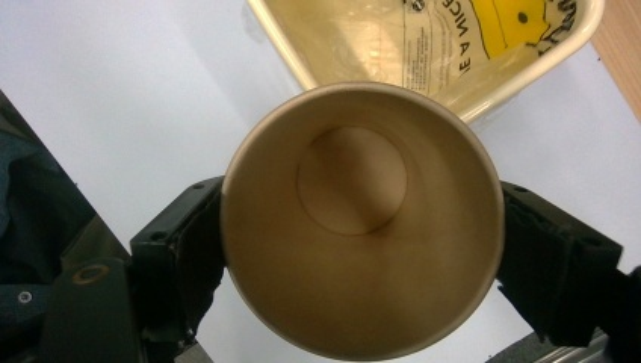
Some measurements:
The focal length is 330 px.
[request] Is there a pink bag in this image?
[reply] No.
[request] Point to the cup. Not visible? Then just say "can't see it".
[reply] (363, 220)
